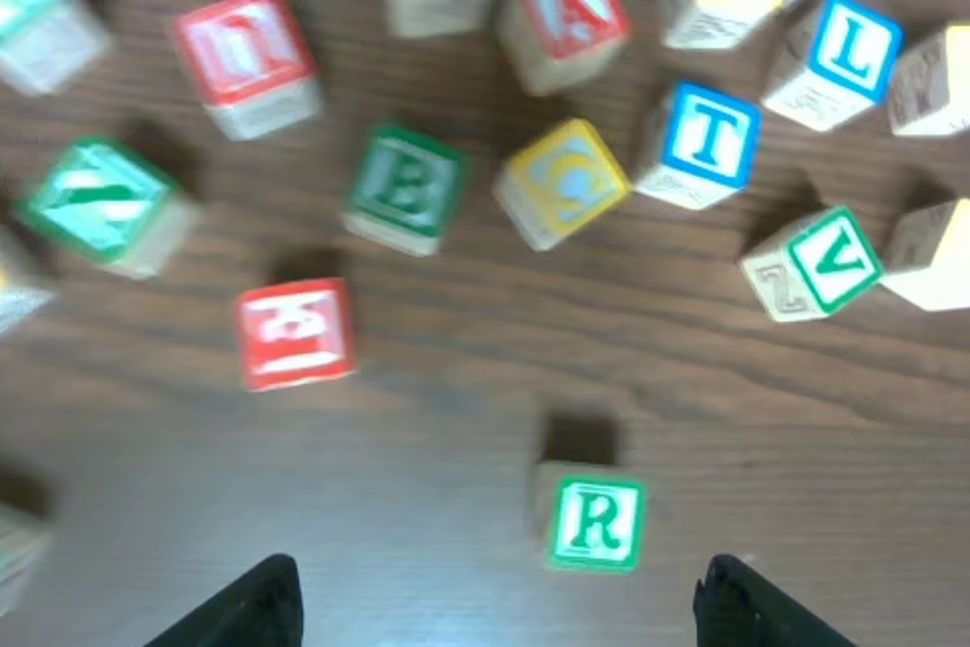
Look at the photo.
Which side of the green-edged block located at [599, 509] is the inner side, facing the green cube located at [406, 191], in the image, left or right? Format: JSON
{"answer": "left"}
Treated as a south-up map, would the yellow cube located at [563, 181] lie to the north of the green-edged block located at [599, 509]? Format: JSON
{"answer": "no"}
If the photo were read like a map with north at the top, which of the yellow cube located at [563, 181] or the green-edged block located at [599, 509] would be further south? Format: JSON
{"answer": "the green-edged block"}
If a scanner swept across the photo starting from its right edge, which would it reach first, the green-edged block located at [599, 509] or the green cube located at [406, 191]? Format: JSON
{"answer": "the green-edged block"}
